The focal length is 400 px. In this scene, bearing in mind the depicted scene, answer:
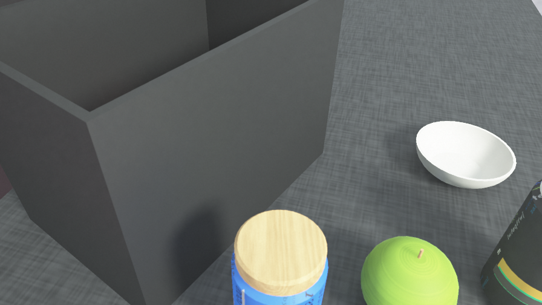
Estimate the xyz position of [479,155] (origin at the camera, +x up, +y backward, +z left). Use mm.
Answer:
(-4, -535, -278)

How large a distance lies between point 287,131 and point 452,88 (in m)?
0.40

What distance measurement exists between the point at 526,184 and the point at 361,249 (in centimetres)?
25.0

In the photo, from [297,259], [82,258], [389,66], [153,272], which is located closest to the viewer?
[297,259]

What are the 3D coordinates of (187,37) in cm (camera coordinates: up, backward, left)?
(15.0, -52.2, 10.9)

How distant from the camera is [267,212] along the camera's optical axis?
0.27 m

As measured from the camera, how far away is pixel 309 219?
0.27 meters

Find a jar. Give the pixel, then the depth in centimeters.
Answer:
(279, 261), 24.3 centimeters

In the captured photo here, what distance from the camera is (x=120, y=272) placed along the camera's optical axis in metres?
0.34

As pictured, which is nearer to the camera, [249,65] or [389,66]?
[249,65]

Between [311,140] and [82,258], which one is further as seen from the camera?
[311,140]

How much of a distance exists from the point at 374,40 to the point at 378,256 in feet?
1.95

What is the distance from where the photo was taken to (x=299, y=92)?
0.42 m

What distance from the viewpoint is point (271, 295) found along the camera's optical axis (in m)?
0.24

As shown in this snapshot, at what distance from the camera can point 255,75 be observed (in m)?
0.34

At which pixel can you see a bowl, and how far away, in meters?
(464, 154), 0.544 meters

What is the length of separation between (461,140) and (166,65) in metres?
0.41

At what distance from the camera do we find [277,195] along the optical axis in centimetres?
47.8

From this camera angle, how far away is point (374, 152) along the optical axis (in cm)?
55.1
